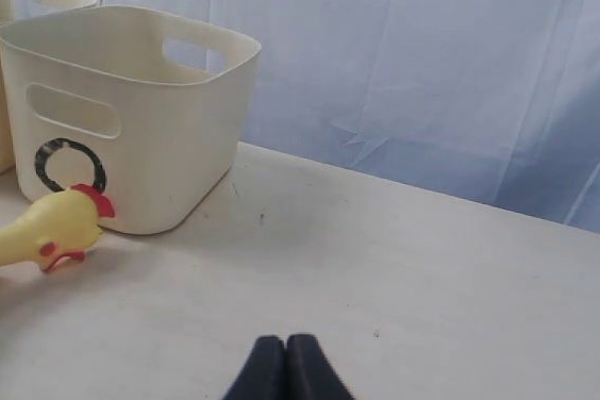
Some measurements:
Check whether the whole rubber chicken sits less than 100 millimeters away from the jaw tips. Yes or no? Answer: no
